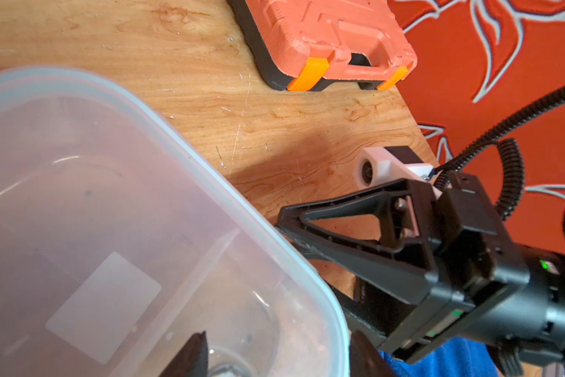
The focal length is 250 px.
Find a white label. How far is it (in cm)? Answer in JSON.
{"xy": [101, 311], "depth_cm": 13.8}
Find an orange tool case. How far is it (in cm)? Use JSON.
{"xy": [322, 31], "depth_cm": 25.6}
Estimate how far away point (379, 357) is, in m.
0.078
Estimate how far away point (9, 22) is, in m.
0.162
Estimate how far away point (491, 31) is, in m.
0.397
